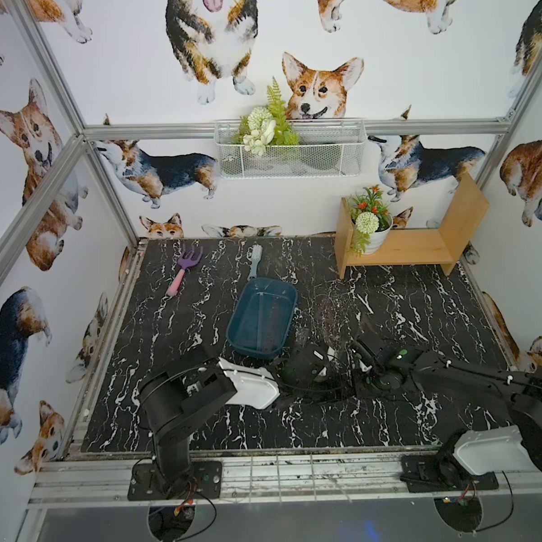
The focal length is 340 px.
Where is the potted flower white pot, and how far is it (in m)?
(371, 217), 0.961 m
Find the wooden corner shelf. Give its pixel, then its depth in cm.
(466, 207), 95.8 cm
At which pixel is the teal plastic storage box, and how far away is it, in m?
(262, 314), 1.029 m
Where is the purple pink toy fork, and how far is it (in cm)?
(186, 262), 117.5 cm
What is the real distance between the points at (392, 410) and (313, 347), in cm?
30.5
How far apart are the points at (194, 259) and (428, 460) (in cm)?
89.5
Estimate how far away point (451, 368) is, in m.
0.560
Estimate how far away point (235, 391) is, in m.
0.493
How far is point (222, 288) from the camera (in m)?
1.102
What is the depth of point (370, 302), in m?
1.062
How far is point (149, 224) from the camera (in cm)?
122.6
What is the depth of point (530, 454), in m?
0.469
